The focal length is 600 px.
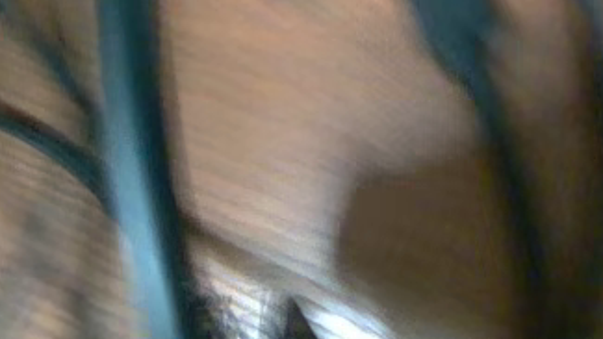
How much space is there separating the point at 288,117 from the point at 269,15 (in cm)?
2.6

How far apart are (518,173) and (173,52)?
88 millimetres

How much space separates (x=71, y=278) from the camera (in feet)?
0.535

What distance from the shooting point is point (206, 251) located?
0.488 ft

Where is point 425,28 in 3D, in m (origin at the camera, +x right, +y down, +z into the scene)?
(0.027, -0.031, 0.133)

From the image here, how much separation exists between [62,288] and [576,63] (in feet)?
0.454

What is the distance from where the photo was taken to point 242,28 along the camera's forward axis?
149 mm

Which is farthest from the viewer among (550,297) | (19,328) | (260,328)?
(19,328)

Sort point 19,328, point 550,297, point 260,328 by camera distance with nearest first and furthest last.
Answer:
1. point 550,297
2. point 260,328
3. point 19,328

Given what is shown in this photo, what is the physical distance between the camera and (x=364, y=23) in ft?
0.452

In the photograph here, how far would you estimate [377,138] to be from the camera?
136 millimetres

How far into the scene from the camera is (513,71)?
12.7cm

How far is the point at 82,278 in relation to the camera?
0.531 ft

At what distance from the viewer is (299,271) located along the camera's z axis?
0.140 m

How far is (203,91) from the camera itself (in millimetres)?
152

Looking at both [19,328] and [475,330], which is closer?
[475,330]

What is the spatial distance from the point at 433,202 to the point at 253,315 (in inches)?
1.94

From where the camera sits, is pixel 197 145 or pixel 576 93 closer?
pixel 576 93

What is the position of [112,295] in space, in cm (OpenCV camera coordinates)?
(-5.1, 3.4, 15.8)

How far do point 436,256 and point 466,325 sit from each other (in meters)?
0.014

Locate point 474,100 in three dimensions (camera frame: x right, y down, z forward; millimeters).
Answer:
(35, -14, 129)

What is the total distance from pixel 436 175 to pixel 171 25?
78 mm

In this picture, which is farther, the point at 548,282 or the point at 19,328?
the point at 19,328
